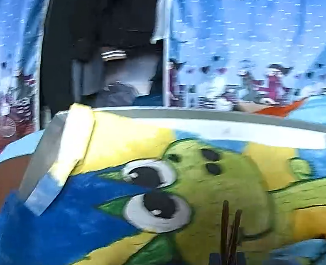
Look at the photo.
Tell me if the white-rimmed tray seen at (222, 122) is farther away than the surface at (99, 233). yes
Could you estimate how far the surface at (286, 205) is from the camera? 21.4 centimetres
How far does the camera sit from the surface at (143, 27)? 84.2 centimetres
